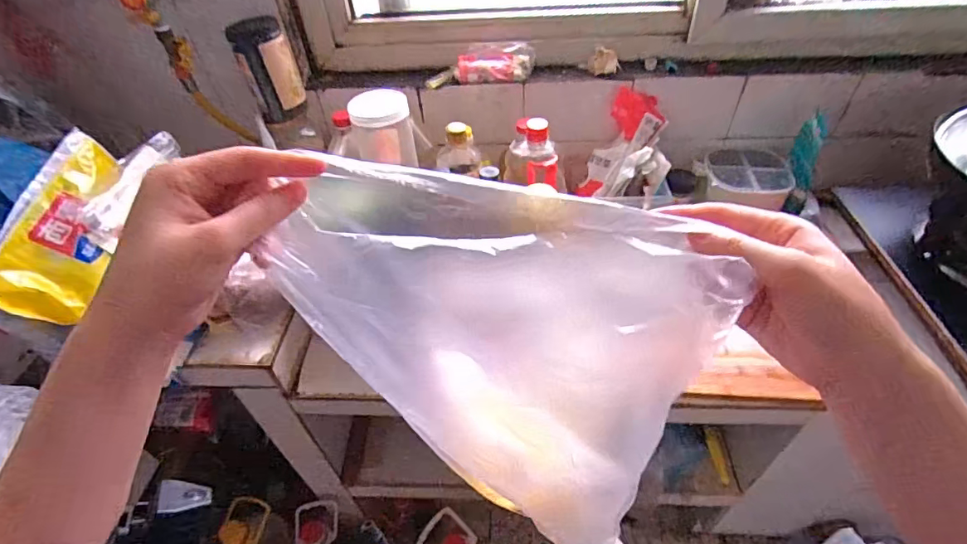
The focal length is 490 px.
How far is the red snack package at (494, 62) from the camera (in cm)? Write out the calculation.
Endpoints: (455, 64), (535, 61)
Actual size ≈ 14.6 cm
Size in the image = √((535 - 455)² + (64 - 61)²) = 80 px
Distance from the camera = focal length · actual size / size in the image = 490 · 14.6 / 80 = 89.4 cm
